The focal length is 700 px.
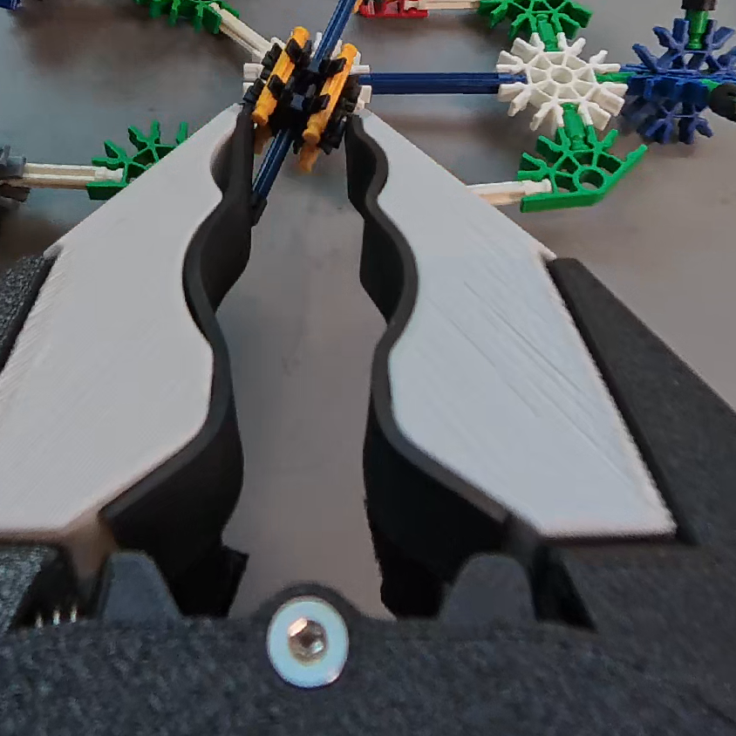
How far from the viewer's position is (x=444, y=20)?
0.216 m

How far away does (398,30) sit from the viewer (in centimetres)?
21.2

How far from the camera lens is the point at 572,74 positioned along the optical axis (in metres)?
0.198

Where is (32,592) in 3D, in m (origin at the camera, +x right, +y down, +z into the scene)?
(-0.029, 0.017, 0.063)

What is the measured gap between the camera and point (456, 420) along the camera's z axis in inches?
3.08

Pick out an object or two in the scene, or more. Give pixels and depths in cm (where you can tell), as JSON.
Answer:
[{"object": "colourful plastic rod-and-connector toy model", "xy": [378, 72]}, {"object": "black-and-yellow spiky connector", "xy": [307, 92], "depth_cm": 13.8}]

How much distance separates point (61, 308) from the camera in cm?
8.5

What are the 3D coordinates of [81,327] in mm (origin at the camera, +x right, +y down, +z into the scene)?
(-35, -6, 83)

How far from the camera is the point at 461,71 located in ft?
0.698

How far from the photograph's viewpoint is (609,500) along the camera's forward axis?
0.242 ft

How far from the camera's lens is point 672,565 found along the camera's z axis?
70mm
